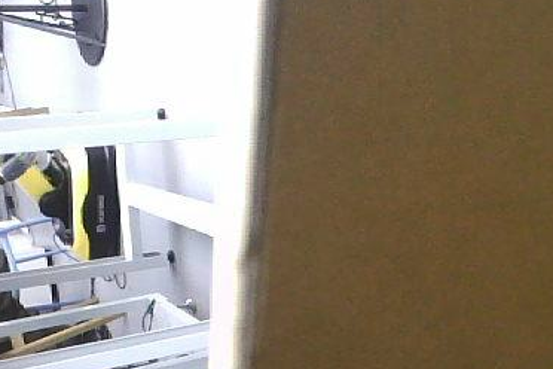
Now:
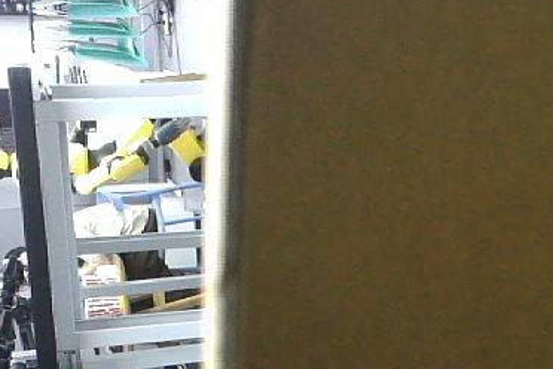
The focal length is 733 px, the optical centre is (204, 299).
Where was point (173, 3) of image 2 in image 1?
[1, 38]
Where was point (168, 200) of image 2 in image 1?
[15, 237]
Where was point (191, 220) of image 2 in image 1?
[42, 257]
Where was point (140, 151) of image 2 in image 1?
out of view
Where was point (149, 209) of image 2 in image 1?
out of view
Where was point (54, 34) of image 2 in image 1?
out of view
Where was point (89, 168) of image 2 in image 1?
out of view
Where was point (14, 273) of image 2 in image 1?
out of view
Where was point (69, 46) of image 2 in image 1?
out of view
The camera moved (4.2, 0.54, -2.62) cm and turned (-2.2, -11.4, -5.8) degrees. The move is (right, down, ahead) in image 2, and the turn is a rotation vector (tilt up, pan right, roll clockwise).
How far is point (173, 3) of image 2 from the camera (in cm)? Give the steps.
Same point in image 1: (1, 38)
Lens distortion: small
Corrected for the turn = (1, 38) rotated by (2.2, 11.4, 5.8) degrees = (178, 3)
Shift in x = 178 - 173 = 5 px, too small to triangulate
Estimated depth ≈ 420.8 cm
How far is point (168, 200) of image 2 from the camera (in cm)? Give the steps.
Same point in image 1: (15, 237)
Lens distortion: small
Corrected for the turn = (15, 237) rotated by (2.2, 11.4, 5.8) degrees = (173, 200)
Shift in x = 173 - 168 = 5 px, too small to triangulate
Estimated depth ≈ 354.6 cm
